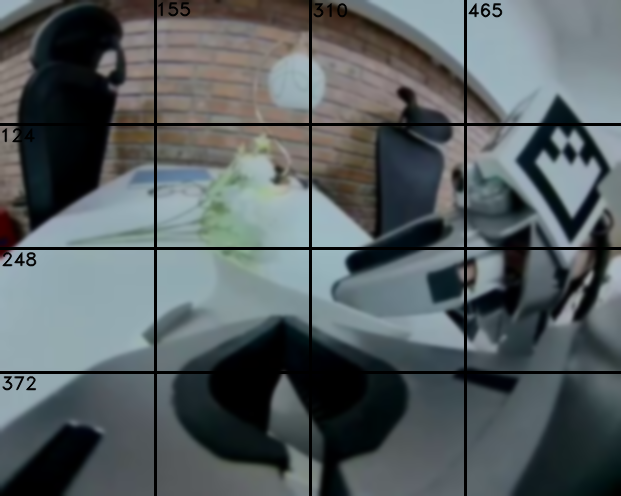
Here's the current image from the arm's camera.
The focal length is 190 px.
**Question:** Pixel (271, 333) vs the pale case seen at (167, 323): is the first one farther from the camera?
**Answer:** no

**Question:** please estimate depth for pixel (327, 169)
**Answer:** 78.9 cm

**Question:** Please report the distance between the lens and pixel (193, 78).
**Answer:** 43.1 cm

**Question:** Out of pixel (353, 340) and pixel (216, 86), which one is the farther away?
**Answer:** pixel (216, 86)

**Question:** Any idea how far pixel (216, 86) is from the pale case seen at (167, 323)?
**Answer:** 73.2 cm

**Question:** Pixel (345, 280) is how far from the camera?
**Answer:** 13.2 cm

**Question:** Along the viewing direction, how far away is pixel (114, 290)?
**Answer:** 13.9 cm

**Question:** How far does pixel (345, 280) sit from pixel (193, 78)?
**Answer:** 77.7 cm

